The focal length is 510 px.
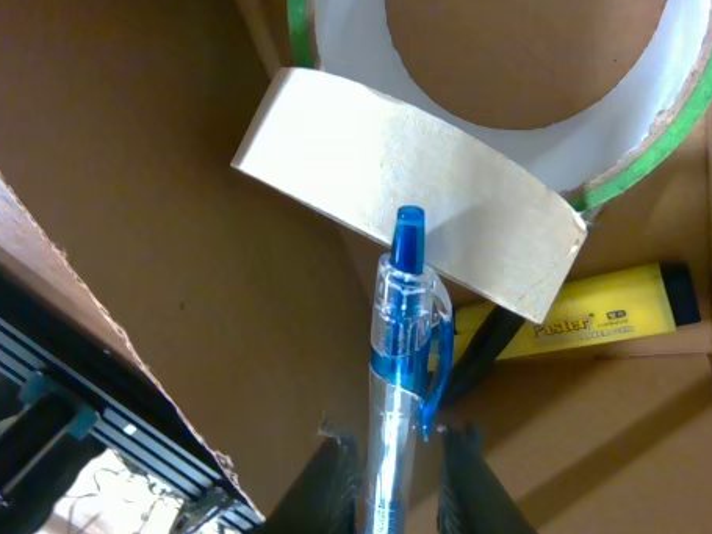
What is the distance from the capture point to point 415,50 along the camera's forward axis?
158 mm

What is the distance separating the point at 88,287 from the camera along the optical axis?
111 millimetres

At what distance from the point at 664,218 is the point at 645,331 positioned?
4.1 cm

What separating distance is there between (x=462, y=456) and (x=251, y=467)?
3.50 inches

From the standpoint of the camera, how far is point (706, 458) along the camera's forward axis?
140 mm

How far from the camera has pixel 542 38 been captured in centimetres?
14.4

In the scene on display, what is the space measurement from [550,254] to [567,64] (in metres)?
0.076

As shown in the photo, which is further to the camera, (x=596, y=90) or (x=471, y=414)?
(x=471, y=414)

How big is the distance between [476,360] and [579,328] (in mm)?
40

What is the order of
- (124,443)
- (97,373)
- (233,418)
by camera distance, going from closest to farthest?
(233,418) → (97,373) → (124,443)

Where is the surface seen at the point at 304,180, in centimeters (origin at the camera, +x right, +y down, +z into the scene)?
(-1.0, -1.7, 10.1)

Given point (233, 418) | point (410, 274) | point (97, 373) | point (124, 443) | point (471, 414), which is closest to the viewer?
point (410, 274)

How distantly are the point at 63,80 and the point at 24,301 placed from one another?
0.793ft

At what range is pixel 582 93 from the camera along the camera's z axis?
149 mm

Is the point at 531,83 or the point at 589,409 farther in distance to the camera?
the point at 589,409

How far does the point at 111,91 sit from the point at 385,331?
0.084 metres

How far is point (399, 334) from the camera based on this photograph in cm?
9.2

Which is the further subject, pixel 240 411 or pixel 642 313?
pixel 642 313

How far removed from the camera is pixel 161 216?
0.130m

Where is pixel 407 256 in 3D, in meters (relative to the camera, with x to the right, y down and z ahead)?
(0.009, -0.002, 0.088)

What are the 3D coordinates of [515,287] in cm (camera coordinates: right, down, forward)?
(3.3, 0.4, 10.1)

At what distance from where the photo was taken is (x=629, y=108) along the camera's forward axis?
12.5 centimetres

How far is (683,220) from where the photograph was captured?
0.519 ft
